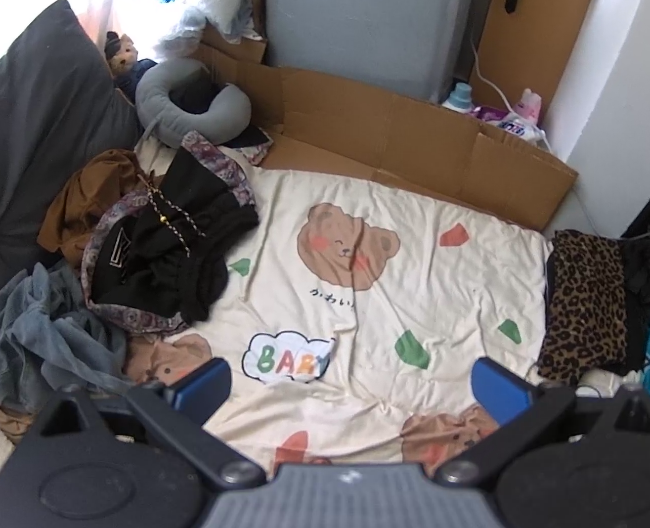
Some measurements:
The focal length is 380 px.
What depth does the camera see the point at x=347, y=391 at? Approximately 564 millimeters.
Give an estimate of the distance between the point at x=347, y=391 and the point at x=474, y=430. Around 215 millimeters.
Please report the distance between the lens and the point at x=596, y=244. I'd say 673 millimeters.
Which sits further from the lens, the point at x=384, y=241 or the point at x=474, y=430? It would be the point at x=384, y=241.
Find the distance between the point at x=540, y=273 and the camera. I'd estimate 700 millimeters.
Tell me how far into the scene the point at x=458, y=443 sits, measured from the camera. Roughly 507 millimeters.
If I drew a straight line from the point at x=540, y=273 to the point at x=596, y=244, how long would it be? Somewhere around 163 millimeters.
